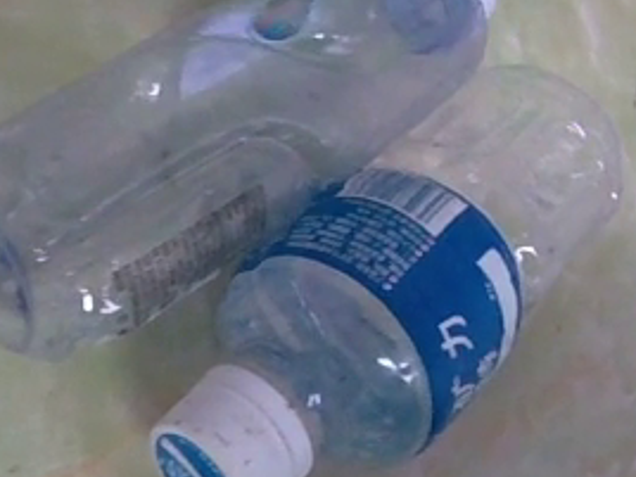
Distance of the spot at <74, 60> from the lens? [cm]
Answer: Approximately 23.2 centimetres
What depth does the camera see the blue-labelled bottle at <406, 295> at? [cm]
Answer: Approximately 21.4 centimetres
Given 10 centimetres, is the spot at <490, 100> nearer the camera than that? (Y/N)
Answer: N
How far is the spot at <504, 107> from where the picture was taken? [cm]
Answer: Approximately 27.0 centimetres
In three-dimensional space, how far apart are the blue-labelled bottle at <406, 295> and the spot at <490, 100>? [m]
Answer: Approximately 0.084 metres
